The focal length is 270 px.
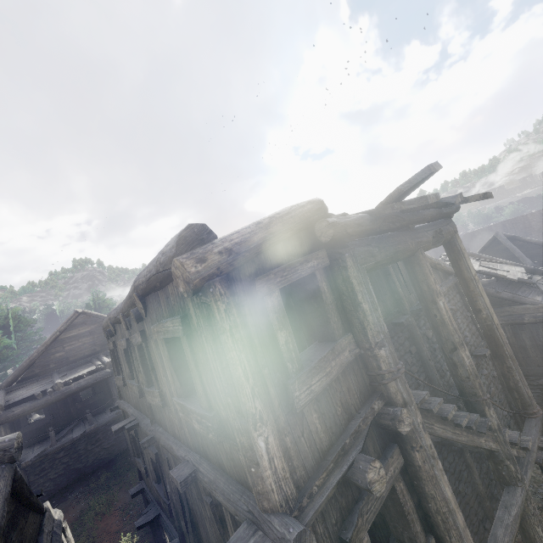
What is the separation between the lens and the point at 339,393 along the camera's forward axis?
137 inches

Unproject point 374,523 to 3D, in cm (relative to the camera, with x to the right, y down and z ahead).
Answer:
(178, 435, 468)

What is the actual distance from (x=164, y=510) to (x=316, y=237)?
27.3 feet

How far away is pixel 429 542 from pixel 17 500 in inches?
276

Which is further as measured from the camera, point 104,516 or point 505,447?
point 104,516

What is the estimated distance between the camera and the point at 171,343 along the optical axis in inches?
154

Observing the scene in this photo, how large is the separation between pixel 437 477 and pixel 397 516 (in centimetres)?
73

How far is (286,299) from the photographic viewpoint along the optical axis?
5234 millimetres

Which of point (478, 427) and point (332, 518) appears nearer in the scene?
point (332, 518)

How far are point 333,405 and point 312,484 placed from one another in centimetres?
85

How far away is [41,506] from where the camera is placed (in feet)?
21.2

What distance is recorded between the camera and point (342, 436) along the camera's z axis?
3.24 meters

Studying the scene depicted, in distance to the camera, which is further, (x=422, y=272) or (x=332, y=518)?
(x=422, y=272)

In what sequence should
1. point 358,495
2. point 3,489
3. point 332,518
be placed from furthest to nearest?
point 3,489 > point 358,495 > point 332,518

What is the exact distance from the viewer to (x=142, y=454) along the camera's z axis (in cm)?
823

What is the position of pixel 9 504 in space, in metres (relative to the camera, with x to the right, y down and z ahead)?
(-4.53, 4.03, 4.70)

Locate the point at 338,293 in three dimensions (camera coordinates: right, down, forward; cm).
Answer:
(98, 33, 396)

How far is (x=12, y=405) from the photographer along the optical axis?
14125 millimetres

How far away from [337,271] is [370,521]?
294cm

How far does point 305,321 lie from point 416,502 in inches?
131

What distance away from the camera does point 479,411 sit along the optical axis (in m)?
5.12

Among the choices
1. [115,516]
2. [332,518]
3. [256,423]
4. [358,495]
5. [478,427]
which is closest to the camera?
[256,423]

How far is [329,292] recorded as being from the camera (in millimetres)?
3738
